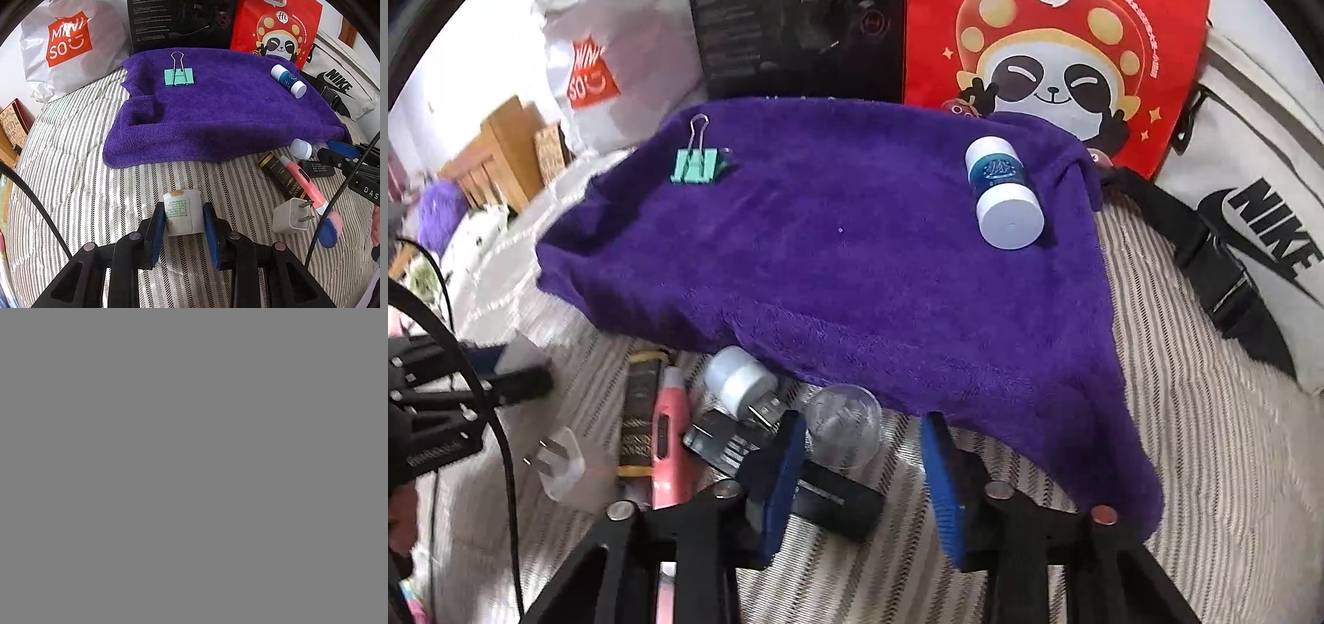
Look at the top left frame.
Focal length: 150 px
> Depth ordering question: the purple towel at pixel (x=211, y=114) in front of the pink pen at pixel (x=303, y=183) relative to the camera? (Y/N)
N
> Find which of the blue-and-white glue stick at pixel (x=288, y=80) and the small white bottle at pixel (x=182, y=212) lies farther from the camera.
the blue-and-white glue stick
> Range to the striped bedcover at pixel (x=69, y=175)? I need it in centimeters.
approx. 13.2 cm
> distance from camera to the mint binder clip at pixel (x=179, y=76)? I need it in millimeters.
approx. 202 mm
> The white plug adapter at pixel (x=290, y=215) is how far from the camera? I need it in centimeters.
approx. 9.6 cm
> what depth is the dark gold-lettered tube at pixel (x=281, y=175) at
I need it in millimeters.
approx. 132 mm
